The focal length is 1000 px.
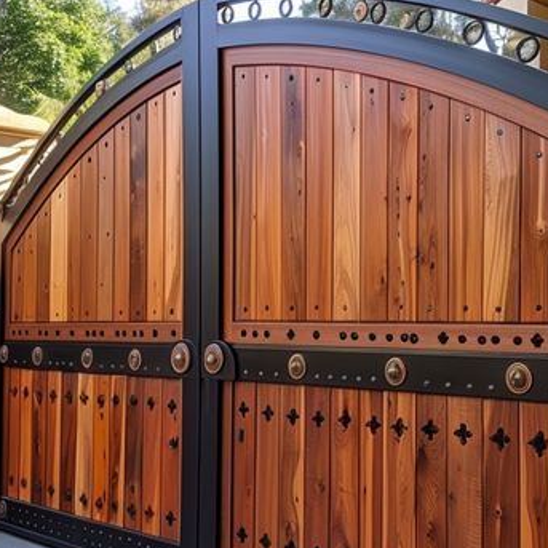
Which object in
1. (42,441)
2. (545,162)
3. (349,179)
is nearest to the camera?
(545,162)

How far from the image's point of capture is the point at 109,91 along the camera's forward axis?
17.9 feet

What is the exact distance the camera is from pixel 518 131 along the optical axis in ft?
11.0

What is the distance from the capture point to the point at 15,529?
6.04m

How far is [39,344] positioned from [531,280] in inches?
136

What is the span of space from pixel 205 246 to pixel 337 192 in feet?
2.89

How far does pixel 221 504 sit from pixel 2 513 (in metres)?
2.18

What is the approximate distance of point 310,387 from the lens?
4104 millimetres

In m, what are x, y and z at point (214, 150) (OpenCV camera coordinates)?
(-0.27, -0.57, 4.65)

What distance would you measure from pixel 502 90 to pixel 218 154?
63.8 inches

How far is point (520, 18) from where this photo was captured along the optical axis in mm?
3322

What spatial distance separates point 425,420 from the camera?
142 inches

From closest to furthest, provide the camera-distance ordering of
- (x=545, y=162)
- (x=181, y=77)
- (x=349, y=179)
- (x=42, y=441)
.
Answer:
(x=545, y=162)
(x=349, y=179)
(x=181, y=77)
(x=42, y=441)

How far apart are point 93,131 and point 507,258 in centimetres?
293

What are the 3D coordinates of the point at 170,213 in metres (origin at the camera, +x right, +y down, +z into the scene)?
(-0.51, -0.30, 4.95)

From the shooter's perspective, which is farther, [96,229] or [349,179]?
[96,229]

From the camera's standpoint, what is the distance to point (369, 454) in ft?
12.6

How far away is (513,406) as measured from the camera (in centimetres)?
331

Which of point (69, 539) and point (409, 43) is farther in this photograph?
point (69, 539)

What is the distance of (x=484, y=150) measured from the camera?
3.45 metres

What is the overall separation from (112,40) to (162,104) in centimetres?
1688

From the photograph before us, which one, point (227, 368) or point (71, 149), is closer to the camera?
point (227, 368)

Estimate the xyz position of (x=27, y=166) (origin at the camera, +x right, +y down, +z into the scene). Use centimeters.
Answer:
(-149, -65, 613)
